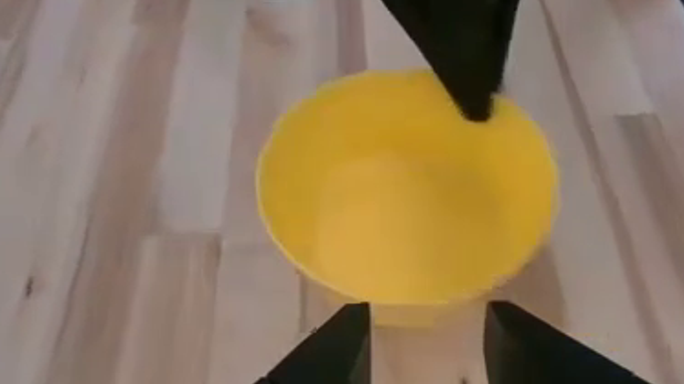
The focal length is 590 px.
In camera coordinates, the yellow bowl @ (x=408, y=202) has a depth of 27.8 centimeters.
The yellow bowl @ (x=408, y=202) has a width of 12.3 centimeters.
